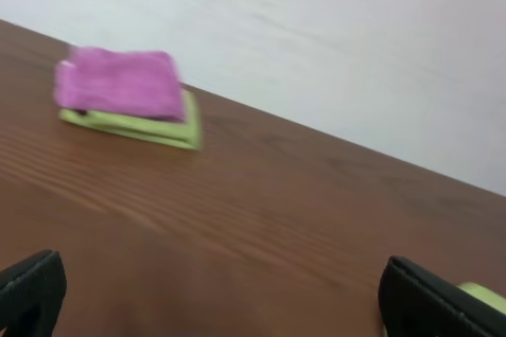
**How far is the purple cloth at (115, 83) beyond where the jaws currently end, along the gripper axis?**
~35.2 cm

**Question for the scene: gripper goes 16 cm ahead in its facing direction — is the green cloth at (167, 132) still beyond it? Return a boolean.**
true

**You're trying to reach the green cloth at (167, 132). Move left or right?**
left

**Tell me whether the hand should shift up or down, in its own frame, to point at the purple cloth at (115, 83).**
down

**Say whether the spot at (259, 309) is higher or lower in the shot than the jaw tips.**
lower

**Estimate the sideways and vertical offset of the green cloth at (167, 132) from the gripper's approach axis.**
6.6 cm left and 10.0 cm down

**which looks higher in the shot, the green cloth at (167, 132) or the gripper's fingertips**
the green cloth at (167, 132)

